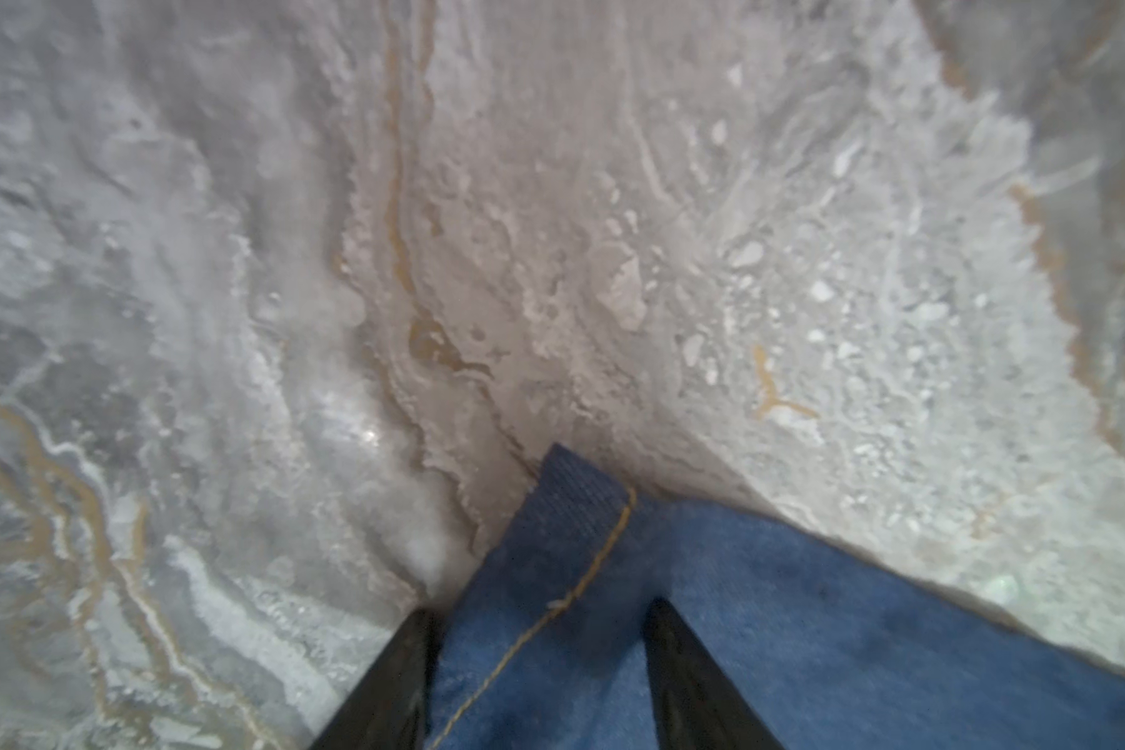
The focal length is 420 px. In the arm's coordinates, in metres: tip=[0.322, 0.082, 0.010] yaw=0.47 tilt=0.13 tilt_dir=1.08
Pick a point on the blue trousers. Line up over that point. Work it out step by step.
Blue trousers: at (857, 662)
Going straight down, the gripper lands at: (541, 621)
Gap right in the picture ≈ 0.078 m
Gap up in the picture ≈ -0.016 m
Picture right, in the arm's axes = (cos(yaw), sin(yaw)) = (cos(0.47), sin(0.47)) = (0.892, 0.453)
Picture up, in the arm's axes = (-sin(yaw), cos(yaw)) = (-0.453, 0.892)
Move = gap right * picture right + gap up * picture up = 0.078 * (0.892, 0.453) + (-0.016) * (-0.453, 0.892) = (0.077, 0.021) m
New position = tip + move = (0.322, 0.082) + (0.077, 0.021) = (0.399, 0.103) m
Length of the move = sqrt(0.077^2 + 0.021^2) = 0.080 m
Already lined up (within 0.02 m)? 0.080 >= 0.02, so no
